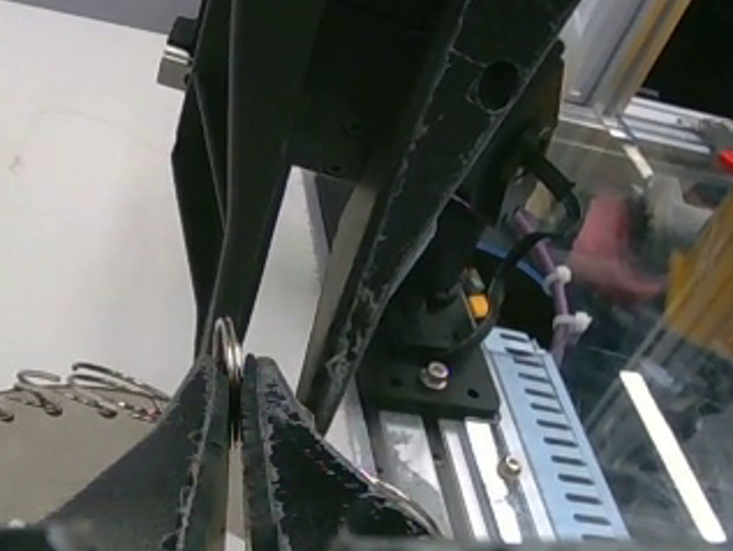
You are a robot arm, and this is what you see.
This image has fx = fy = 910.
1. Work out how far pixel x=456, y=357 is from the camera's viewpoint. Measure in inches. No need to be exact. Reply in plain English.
The camera sees pixel x=456, y=357 at a depth of 18 in.
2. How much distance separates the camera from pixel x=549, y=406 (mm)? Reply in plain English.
The distance between the lens and pixel x=549, y=406 is 474 mm.
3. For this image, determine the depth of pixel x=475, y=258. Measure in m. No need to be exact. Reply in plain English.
The depth of pixel x=475, y=258 is 0.53 m.
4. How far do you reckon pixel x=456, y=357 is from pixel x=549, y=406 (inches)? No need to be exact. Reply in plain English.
Between pixel x=456, y=357 and pixel x=549, y=406, the distance is 2 in.
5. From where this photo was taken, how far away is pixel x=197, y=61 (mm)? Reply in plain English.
Measured from the camera, pixel x=197, y=61 is 199 mm away.
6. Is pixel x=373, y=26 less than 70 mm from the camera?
nope
